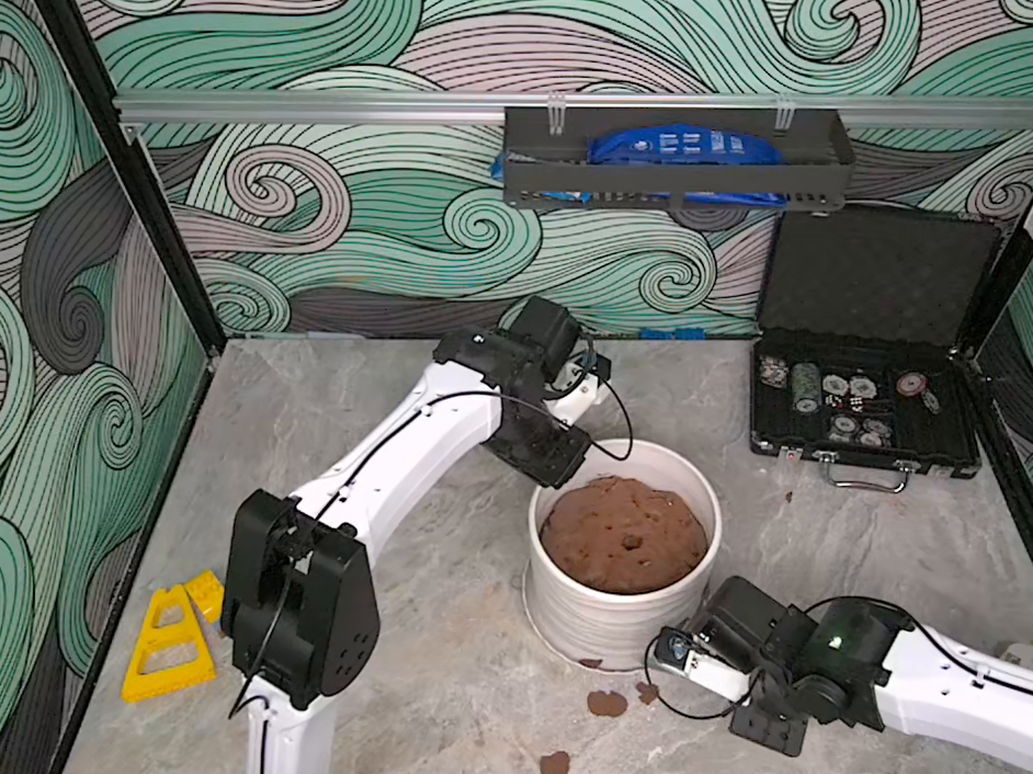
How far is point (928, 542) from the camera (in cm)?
100.9
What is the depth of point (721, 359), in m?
1.22
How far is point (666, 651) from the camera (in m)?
0.72
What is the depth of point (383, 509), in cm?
54.3
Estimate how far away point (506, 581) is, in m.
0.97
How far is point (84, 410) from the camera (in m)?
0.95
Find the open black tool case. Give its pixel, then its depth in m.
(859, 371), 1.185 m
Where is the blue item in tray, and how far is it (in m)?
(646, 145), 0.944 m
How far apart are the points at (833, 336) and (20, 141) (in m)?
1.05
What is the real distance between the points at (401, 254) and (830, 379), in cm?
65.5
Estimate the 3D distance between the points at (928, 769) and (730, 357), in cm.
60.6
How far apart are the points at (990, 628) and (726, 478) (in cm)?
35.5
